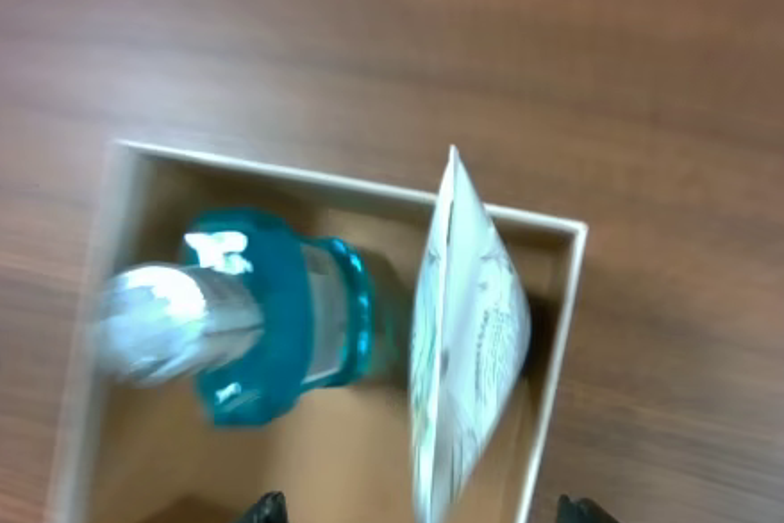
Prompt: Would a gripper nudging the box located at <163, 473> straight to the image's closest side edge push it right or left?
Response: left

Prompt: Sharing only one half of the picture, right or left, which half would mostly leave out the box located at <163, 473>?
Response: right

